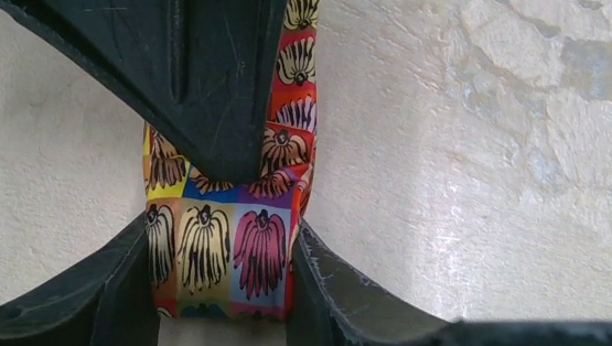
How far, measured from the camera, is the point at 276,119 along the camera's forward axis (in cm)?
13.4

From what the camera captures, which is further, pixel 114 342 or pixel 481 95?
pixel 481 95

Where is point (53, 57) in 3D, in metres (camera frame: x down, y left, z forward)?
(-0.044, 0.096, 0.169)

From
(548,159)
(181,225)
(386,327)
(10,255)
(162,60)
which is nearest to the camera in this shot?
(386,327)

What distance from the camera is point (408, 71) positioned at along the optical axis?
0.18 meters

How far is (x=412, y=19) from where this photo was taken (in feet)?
0.61

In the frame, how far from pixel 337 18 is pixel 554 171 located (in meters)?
0.09

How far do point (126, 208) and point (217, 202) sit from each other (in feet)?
0.17

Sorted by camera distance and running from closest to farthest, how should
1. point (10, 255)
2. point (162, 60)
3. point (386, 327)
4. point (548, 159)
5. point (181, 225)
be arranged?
point (386, 327) → point (162, 60) → point (181, 225) → point (10, 255) → point (548, 159)

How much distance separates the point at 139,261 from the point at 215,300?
30 mm

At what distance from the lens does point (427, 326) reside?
69mm

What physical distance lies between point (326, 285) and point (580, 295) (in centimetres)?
11.0

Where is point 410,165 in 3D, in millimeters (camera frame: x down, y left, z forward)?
(-3, -35, 169)

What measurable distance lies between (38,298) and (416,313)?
0.06 meters

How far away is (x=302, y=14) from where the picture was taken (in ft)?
0.47

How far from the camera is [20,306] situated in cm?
7.3

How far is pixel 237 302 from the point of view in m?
0.12

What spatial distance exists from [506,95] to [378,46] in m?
0.05

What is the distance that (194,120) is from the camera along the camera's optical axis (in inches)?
4.08

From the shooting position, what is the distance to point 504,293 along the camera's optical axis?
161mm

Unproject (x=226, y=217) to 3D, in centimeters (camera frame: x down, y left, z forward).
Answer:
(1.1, 2.0, 12.1)

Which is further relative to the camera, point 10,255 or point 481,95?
point 481,95

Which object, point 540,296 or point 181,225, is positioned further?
point 540,296
